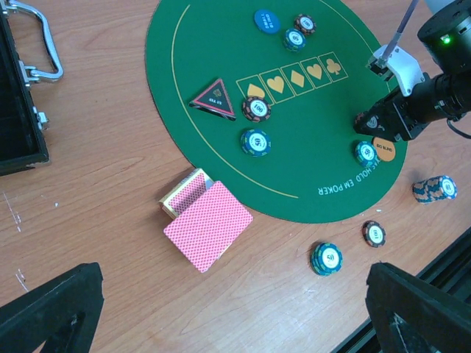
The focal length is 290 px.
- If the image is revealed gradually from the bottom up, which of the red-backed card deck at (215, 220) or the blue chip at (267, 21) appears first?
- The red-backed card deck
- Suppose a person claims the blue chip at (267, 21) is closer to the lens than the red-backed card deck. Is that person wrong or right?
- Wrong
